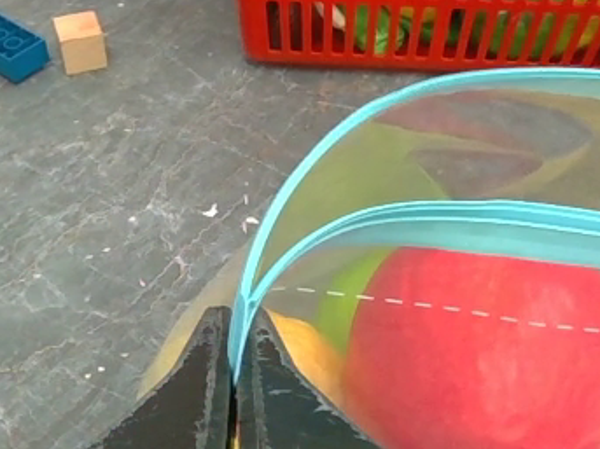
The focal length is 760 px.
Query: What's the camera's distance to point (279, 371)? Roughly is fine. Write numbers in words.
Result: eleven centimetres
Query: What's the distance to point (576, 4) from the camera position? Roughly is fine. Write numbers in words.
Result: forty-eight centimetres
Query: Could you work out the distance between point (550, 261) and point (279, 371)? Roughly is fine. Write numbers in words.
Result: ten centimetres
